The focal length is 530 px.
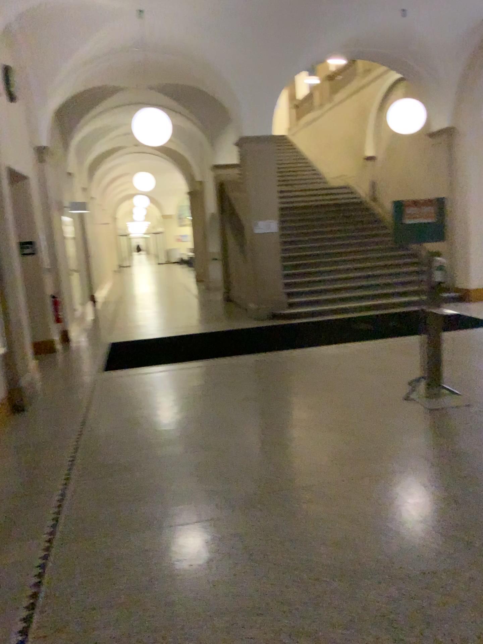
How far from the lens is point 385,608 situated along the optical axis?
2.27 meters

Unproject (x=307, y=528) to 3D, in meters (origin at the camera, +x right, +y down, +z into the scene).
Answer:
(0.36, 1.16, 2.91)

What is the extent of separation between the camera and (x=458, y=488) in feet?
10.6

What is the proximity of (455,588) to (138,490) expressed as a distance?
1.96 m

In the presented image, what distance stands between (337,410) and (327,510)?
1738 millimetres

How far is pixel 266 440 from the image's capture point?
420cm

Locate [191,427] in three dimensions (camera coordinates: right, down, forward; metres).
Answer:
(-0.42, 0.97, 4.60)

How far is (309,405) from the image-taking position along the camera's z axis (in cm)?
496

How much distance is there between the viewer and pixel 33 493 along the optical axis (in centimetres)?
354

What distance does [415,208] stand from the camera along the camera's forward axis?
16.4 ft

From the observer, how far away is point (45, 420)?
16.4 feet

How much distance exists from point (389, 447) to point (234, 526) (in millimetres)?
1431

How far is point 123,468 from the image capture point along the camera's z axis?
12.6 ft

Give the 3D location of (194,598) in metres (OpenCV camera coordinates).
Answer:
(-0.21, 1.28, 2.41)

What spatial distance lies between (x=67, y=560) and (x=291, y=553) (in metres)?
1.16

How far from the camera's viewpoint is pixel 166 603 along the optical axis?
239 centimetres
